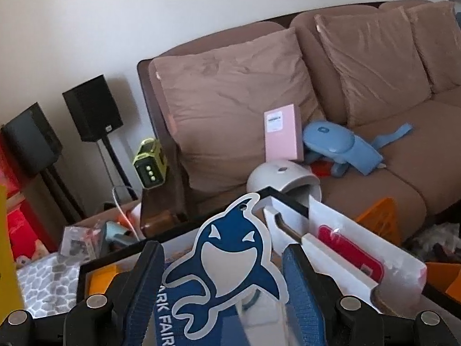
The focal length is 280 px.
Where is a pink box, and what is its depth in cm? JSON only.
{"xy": [282, 122], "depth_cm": 83.9}
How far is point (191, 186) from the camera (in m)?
0.891
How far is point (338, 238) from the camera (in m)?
0.259
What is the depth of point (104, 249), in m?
0.761
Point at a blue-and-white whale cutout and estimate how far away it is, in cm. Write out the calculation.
Location: (228, 259)
Endpoints: (172, 287), (271, 246)
Apparent span = sqrt((271 - 172)**2 + (287 - 246)**2) = 107 px
True span ~ 4.8 cm
Depth = focal length * true span / apparent span = 280 * 4.8 / 107 = 12.6 cm
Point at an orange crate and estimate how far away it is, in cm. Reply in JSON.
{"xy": [381, 218], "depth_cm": 55.7}
